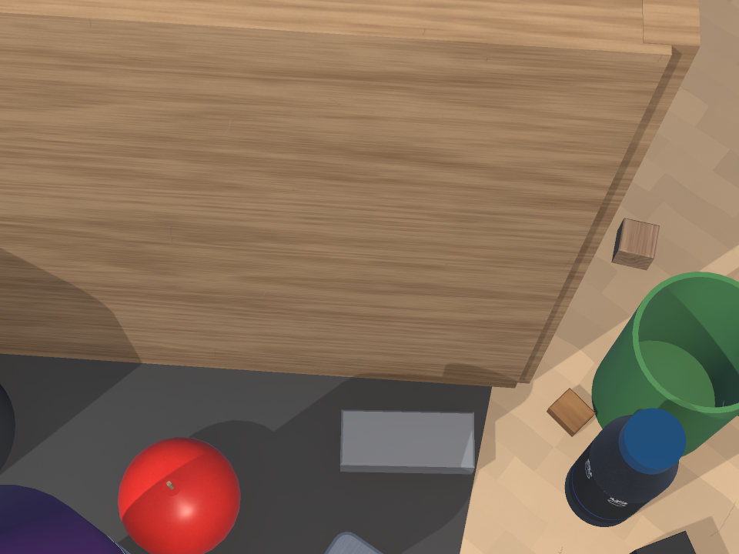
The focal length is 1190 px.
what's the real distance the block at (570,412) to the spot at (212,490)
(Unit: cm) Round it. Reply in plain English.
Measured in 3D, the distance from the block at (570,412) to the spot at (212,490) is 22cm.
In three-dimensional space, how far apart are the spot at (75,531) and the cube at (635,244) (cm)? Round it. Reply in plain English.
As the crow flies, the spot at (75,531) to the cube at (635,244) is 41cm.
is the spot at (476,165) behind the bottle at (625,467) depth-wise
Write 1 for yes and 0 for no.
0
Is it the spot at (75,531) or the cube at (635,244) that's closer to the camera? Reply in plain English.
In the depth comparison of the spot at (75,531) and the cube at (635,244), the closer one is the spot at (75,531).
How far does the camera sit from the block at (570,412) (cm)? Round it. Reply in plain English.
From the look of it, the block at (570,412) is 70cm from the camera.
